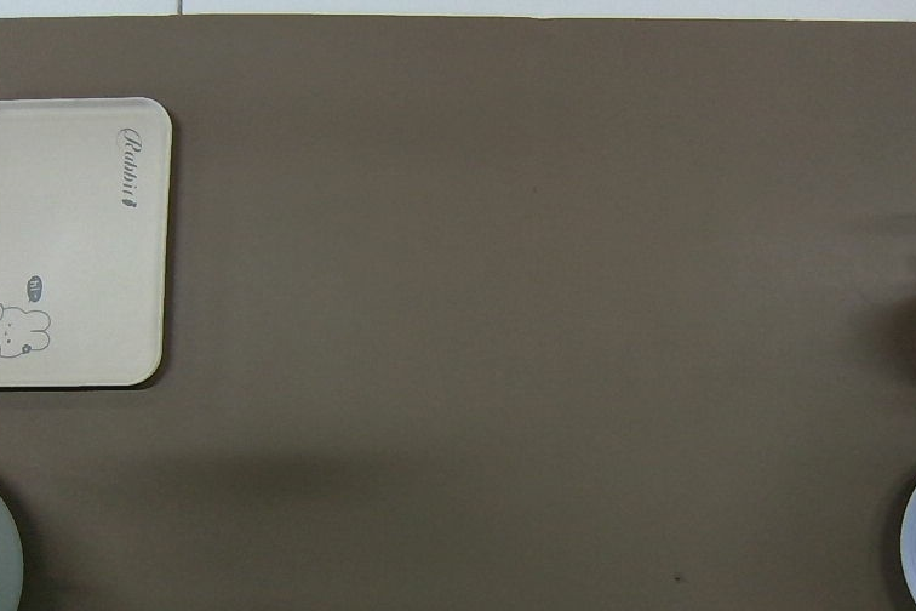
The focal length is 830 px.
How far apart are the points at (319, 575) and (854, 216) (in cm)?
66.8
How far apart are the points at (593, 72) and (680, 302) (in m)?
0.267
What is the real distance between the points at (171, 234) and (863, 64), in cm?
75.8
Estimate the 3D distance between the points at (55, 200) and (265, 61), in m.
0.267
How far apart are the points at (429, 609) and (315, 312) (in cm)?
32.7
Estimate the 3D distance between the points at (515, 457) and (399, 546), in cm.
14.7
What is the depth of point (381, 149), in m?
0.886
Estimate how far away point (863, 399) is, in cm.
85.3
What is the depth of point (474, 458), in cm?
84.9
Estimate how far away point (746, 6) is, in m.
0.907
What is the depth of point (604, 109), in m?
0.889
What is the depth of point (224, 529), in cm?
84.1
